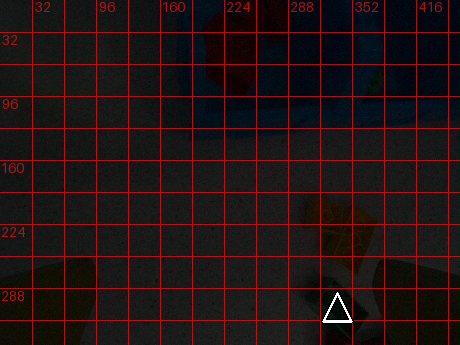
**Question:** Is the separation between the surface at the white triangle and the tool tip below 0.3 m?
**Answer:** Yes

